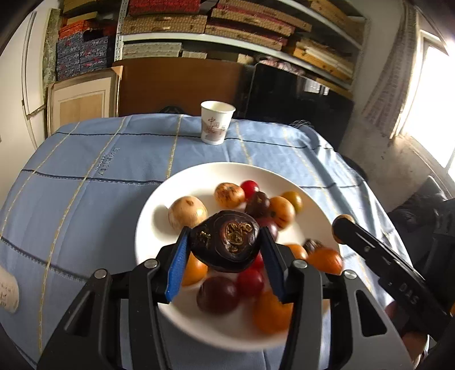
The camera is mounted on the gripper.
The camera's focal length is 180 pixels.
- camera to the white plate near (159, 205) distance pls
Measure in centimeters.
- Around 20.1cm.
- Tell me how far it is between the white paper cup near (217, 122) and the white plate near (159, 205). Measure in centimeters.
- ~22.2cm
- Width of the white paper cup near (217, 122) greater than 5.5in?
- No.
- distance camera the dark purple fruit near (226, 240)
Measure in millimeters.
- It's 105mm away.
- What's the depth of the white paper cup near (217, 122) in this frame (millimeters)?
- The white paper cup near (217, 122) sits about 346mm away.
